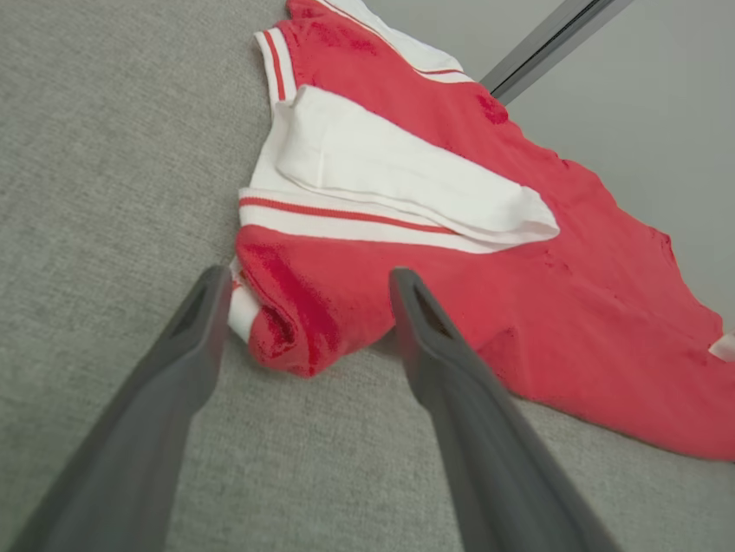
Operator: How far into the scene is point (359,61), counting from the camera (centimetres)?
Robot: Estimated at 23.7 centimetres.
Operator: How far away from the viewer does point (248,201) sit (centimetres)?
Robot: Depth: 14.3 centimetres.
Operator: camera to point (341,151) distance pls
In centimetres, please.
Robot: Close to 17.1 centimetres.
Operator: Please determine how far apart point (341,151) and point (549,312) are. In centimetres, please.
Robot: Estimated: 13.5 centimetres.
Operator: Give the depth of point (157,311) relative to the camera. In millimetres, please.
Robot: It's about 120 millimetres away.
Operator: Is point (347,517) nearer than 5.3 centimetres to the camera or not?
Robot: No
